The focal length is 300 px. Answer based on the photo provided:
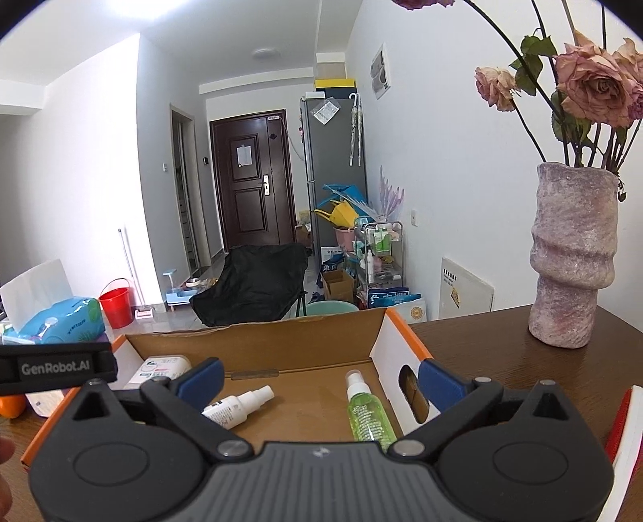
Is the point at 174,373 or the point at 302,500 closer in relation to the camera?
the point at 302,500

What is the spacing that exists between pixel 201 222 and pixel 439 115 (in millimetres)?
3255

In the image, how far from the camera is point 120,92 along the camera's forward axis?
69.25 inches

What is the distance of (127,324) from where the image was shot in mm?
2320

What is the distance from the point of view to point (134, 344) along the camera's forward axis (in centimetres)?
31.8

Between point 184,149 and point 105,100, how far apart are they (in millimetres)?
1590

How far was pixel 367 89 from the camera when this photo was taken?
2096 millimetres

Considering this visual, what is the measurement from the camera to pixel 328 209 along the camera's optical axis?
103.35 inches

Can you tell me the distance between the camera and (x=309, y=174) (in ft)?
8.86

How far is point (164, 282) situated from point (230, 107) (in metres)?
2.93

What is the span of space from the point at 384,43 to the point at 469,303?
5.704 ft

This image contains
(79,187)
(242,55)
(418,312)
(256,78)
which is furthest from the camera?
(256,78)

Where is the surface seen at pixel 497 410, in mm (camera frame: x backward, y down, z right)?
(-75, 37, 54)

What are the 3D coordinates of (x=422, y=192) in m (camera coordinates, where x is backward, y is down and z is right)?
(-1.466, -0.515, 0.530)

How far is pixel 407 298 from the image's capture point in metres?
1.64

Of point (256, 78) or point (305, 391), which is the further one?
point (256, 78)

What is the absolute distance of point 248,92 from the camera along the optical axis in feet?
12.07

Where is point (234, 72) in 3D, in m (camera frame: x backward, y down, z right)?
(-3.227, -3.045, -1.232)

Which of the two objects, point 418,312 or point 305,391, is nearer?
point 305,391

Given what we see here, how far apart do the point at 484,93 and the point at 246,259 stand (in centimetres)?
145.4

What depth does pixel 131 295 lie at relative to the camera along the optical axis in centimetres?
241.7

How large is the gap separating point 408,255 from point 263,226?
3145 millimetres

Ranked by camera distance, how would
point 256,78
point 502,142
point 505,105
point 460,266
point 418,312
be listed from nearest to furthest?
point 505,105 < point 502,142 < point 460,266 < point 418,312 < point 256,78
